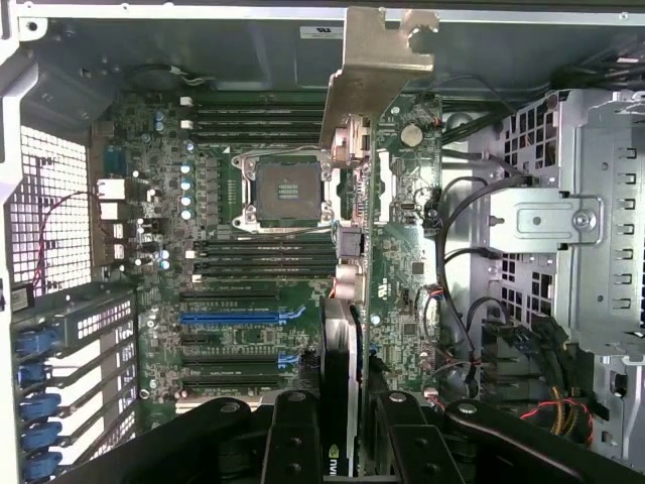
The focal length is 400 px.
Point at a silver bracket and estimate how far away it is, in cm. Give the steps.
Location: (531, 221)
Edge pixels: (489, 220), (602, 220)
Span in pixels = 602 - 489 = 113 px
Real span ≈ 8.7 cm
Distance = focal length · real span / span in pixels = 400 · 8.7 / 113 = 30.8 cm
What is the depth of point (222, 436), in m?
0.091
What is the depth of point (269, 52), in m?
0.280
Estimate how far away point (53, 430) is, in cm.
25.3
